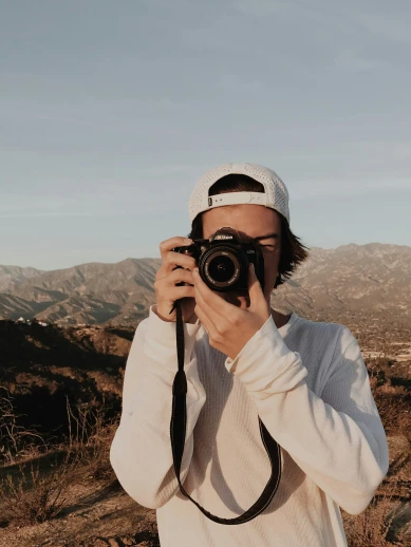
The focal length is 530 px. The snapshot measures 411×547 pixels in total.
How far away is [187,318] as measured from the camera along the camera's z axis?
1295 millimetres

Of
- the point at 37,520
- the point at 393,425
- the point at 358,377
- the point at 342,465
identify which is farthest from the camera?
the point at 393,425

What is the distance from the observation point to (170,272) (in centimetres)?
129

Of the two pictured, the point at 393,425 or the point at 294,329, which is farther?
the point at 393,425

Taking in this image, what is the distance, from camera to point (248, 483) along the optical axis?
1196 millimetres

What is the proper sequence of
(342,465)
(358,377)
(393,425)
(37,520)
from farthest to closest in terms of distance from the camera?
(393,425) > (37,520) > (358,377) > (342,465)

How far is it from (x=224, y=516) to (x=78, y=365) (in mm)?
12949

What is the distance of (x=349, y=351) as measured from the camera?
1.30m

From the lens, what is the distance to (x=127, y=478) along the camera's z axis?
3.81 ft

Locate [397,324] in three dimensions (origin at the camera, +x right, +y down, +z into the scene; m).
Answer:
(22.41, 5.97, 60.54)

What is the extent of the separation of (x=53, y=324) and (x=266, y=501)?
1725 centimetres

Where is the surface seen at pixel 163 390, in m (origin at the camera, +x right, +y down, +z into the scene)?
(-0.09, 0.26, 1.17)

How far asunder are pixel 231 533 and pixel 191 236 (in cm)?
79

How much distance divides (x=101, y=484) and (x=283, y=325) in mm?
5322

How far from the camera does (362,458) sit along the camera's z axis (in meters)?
1.03

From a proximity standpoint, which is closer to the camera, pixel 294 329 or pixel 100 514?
pixel 294 329

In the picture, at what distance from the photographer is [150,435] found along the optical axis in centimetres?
115

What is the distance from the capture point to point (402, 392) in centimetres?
1143

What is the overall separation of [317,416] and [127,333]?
1712 centimetres

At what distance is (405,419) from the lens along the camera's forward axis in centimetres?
736

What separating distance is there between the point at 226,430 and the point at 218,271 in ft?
1.25

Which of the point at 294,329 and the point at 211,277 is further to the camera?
the point at 294,329

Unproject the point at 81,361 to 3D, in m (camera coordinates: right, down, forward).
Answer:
(-3.26, 2.34, 14.20)
